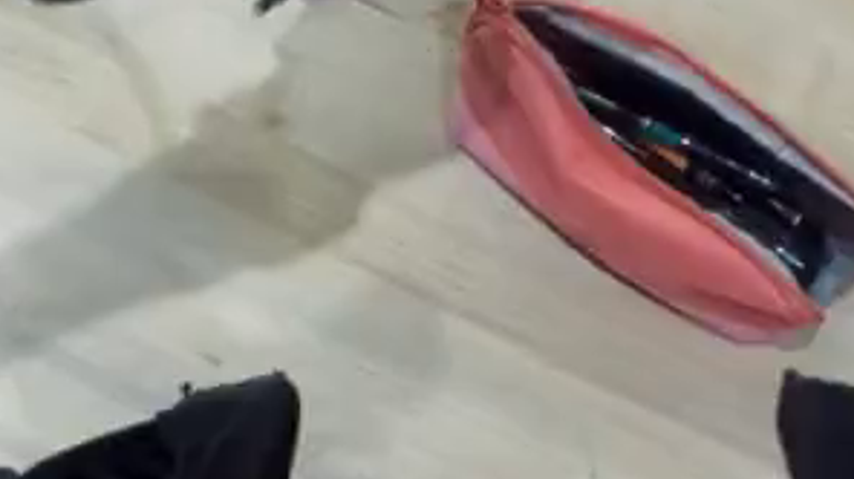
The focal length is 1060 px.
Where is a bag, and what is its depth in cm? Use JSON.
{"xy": [670, 180], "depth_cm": 51.0}
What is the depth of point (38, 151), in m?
0.554
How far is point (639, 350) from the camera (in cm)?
55.2
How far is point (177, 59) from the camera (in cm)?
56.7
